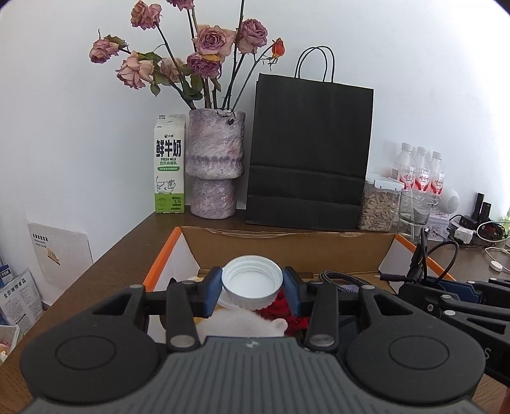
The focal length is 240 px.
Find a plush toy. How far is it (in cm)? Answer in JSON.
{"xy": [236, 322], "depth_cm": 18.1}
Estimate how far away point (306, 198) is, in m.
0.50
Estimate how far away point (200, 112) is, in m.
0.45
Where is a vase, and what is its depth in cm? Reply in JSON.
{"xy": [215, 151], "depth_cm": 47.0}
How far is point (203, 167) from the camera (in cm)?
48.1
